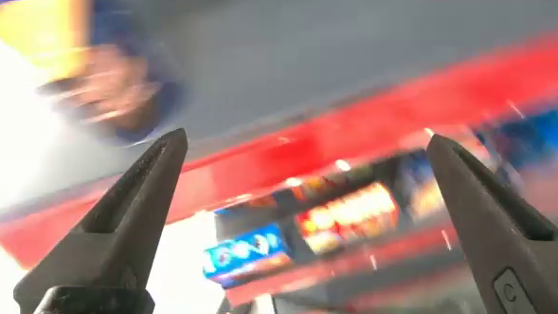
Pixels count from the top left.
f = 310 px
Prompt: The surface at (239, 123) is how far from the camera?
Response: Approximately 196mm

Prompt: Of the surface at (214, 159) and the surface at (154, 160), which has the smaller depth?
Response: The surface at (154, 160)

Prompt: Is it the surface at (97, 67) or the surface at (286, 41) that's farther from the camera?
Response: The surface at (286, 41)

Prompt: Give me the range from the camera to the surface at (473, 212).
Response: Approximately 94mm

